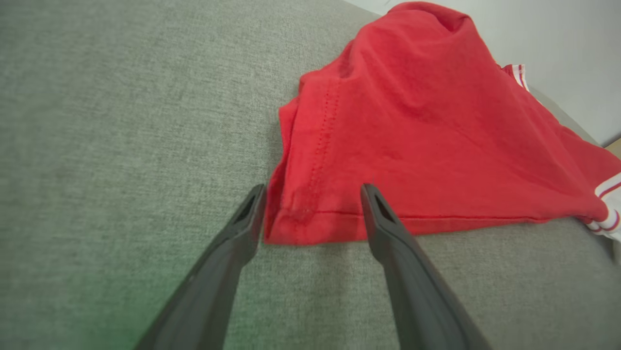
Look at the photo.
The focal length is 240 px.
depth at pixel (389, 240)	8 centimeters
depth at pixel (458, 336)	5 centimeters
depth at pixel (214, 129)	11 centimeters
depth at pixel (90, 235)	8 centimeters
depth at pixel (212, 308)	6 centimeters
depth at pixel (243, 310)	9 centimeters
